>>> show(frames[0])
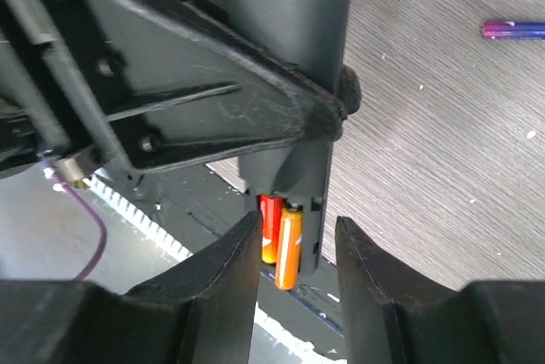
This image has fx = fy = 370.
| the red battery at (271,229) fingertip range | 22 millimetres. |
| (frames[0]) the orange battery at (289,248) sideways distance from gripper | Left 4 millimetres. |
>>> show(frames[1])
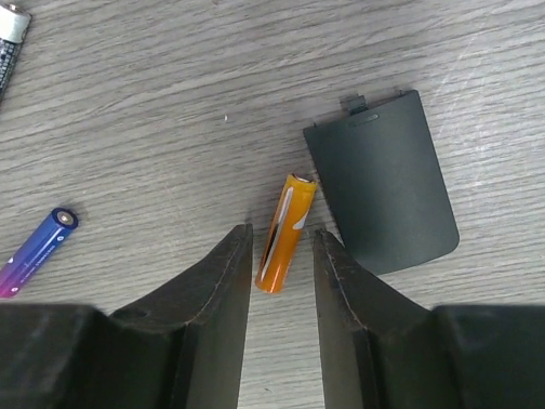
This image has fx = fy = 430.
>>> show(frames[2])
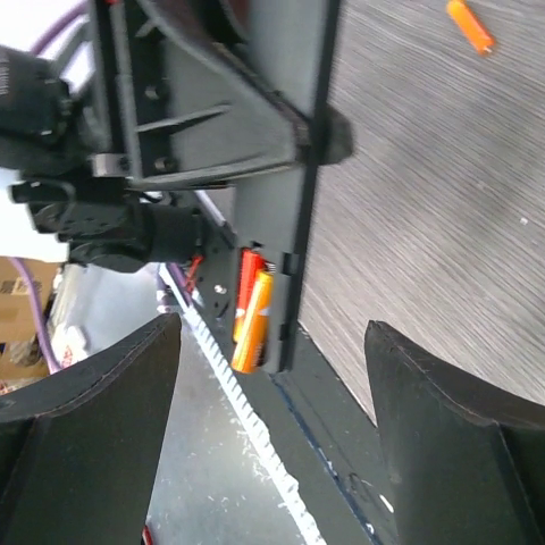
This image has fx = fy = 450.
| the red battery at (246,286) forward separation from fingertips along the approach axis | 29 millimetres. |
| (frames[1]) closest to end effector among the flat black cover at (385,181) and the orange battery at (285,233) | The orange battery. |
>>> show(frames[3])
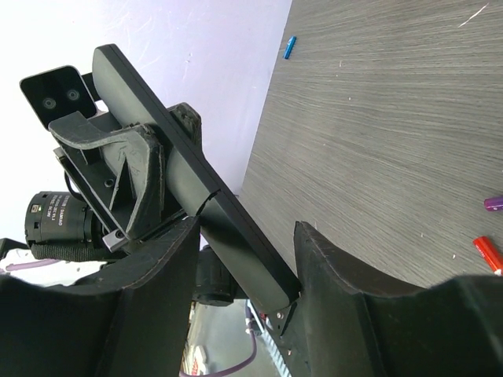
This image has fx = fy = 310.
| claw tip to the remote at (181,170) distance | 41 millimetres. |
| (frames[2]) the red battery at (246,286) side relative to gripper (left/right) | Left. |
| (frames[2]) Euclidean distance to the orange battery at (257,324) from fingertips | 27 millimetres. |
